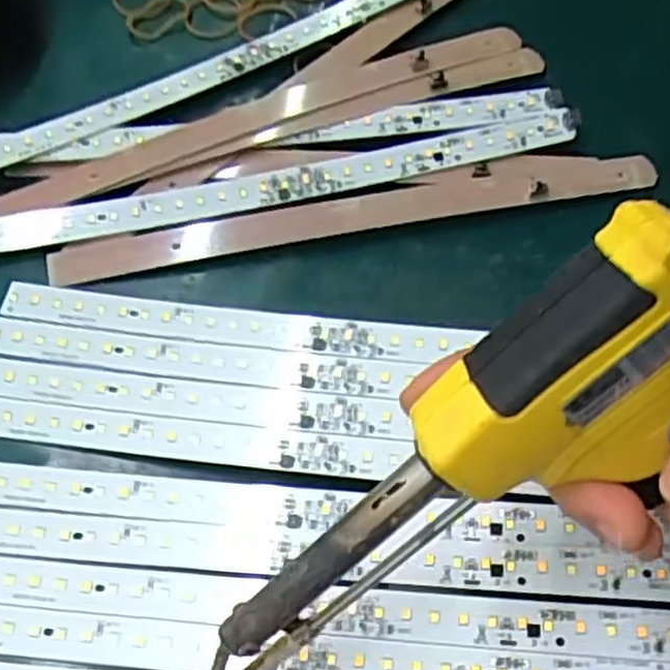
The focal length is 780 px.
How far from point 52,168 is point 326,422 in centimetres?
19.3

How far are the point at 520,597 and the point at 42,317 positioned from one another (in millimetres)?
235

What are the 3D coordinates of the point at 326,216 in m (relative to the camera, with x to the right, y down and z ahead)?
(-0.003, -0.053, 0.368)

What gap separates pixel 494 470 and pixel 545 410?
2.1 centimetres

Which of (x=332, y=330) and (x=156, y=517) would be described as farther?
(x=332, y=330)

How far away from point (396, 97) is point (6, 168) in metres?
0.191

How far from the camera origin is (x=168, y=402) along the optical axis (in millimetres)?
323

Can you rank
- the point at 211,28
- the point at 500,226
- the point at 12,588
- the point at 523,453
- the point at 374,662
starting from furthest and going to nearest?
the point at 211,28 → the point at 500,226 → the point at 12,588 → the point at 374,662 → the point at 523,453

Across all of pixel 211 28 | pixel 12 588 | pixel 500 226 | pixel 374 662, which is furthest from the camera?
pixel 211 28

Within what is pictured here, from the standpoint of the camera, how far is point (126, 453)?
315 millimetres

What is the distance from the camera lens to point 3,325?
34.9 centimetres

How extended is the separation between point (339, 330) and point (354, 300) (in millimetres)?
27

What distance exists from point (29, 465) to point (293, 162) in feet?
0.604

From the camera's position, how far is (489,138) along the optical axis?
15.23 inches

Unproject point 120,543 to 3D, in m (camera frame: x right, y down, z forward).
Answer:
(-0.082, 0.080, 0.293)

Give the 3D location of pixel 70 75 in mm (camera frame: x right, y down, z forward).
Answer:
(-153, -148, 483)

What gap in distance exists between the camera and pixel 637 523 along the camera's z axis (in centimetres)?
19.5

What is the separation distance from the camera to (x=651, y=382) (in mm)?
183

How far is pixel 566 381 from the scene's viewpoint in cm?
17.7

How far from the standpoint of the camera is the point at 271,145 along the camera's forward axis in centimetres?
39.2

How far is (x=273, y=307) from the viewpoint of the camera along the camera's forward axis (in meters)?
0.346

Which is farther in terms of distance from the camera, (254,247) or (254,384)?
(254,247)

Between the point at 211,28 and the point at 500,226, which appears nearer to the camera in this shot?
the point at 500,226
